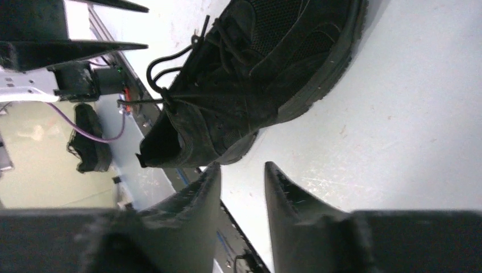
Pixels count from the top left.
Within 4 centimetres, is the end effector aimed at the shoe at (256, 74)? Return a boolean.
true
Depth to the shoe at (256, 74), please. I need it in cm.
17.4 centimetres
